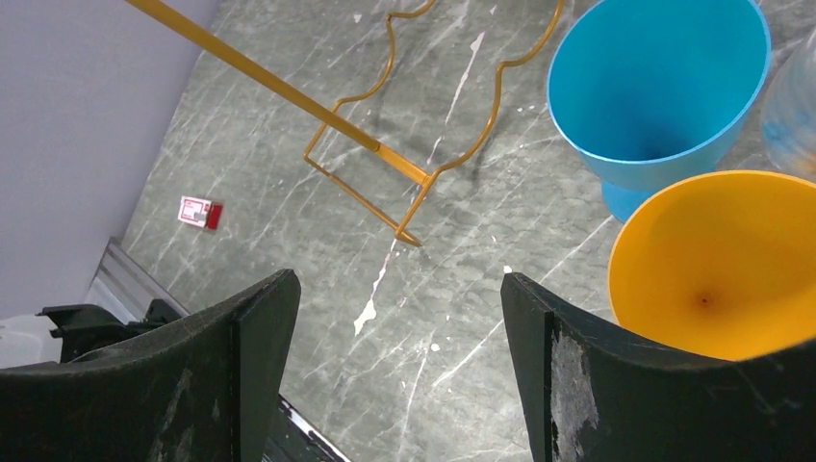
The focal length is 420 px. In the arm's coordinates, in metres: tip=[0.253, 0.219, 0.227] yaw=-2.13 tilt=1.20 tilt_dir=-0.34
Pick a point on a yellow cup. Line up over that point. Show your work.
Yellow cup: pixel (712, 274)
Spot straight below the gripper: (542, 315)
Offset right in the image: about 0.108 m
Offset up in the image: about 0.014 m
Image right, in the arm's axes = (cos(yaw), sin(yaw)) = (cos(-2.13), sin(-2.13)) = (-0.531, -0.848)
Image up, in the arm's axes = (-sin(yaw), cos(yaw)) = (0.848, -0.531)
Move = offset right * image right + offset up * image up = 0.108 * (-0.531, -0.848) + 0.014 * (0.848, -0.531) = (-0.045, -0.099) m
Target = tip + move = (0.253, 0.219) + (-0.045, -0.099) = (0.208, 0.120) m
Length of the move = sqrt((-0.045)^2 + (-0.099)^2) = 0.109 m
Lined up already (within 0.02 m)? 0.109 >= 0.02, so no
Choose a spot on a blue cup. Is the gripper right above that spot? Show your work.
Blue cup: pixel (661, 62)
Spot straight below the gripper: (542, 315)
Offset right in the image: about 0.099 m
Offset up in the image: about 0.121 m
Image right, in the arm's axes = (cos(yaw), sin(yaw)) = (cos(-2.13), sin(-2.13)) = (-0.531, -0.848)
Image up, in the arm's axes = (-sin(yaw), cos(yaw)) = (0.848, -0.531)
Move = offset right * image right + offset up * image up = 0.099 * (-0.531, -0.848) + 0.121 * (0.848, -0.531) = (0.050, -0.148) m
Target = tip + move = (0.253, 0.219) + (0.050, -0.148) = (0.303, 0.071) m
Length of the move = sqrt(0.050^2 + (-0.148)^2) = 0.156 m
Lined up (within 0.02 m)? 0.156 >= 0.02, so no
